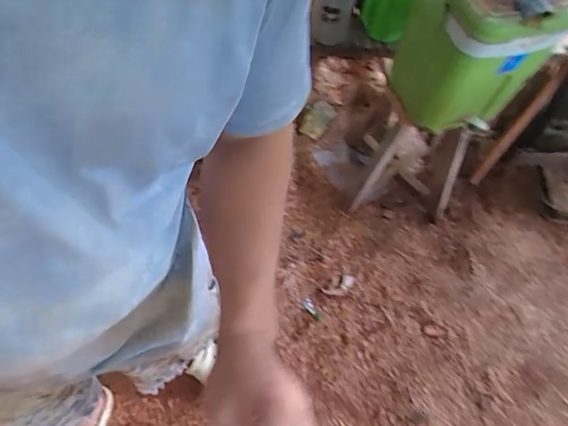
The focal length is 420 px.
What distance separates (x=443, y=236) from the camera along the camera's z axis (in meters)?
1.406

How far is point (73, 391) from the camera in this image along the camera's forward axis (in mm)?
677

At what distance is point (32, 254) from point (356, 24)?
112.6cm

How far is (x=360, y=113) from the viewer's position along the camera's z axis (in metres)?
1.594

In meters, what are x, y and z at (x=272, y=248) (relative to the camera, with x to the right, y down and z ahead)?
(-0.012, 0.037, 0.427)

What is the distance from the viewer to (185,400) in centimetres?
117.1

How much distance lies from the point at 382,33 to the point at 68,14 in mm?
1104

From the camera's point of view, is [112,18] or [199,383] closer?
[112,18]

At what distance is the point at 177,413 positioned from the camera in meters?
1.161

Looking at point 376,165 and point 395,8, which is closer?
point 395,8

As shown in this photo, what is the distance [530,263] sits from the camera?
1349mm

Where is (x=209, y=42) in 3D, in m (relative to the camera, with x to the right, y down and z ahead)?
(-0.043, -0.099, 0.243)

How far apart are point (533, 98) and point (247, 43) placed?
1373 mm

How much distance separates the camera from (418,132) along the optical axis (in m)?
1.497

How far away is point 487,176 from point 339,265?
23.82 inches

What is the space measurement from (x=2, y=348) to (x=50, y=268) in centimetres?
9.3

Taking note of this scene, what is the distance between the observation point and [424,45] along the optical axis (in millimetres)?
936

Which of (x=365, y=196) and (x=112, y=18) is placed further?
(x=365, y=196)

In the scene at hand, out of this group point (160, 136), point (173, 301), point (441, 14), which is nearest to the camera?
point (160, 136)

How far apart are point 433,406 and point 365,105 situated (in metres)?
1.052

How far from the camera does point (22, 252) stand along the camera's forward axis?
257 mm

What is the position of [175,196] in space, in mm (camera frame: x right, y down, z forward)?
(-94, -14, 362)

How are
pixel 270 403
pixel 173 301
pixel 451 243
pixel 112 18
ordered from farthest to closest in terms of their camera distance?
pixel 451 243 > pixel 173 301 > pixel 270 403 > pixel 112 18
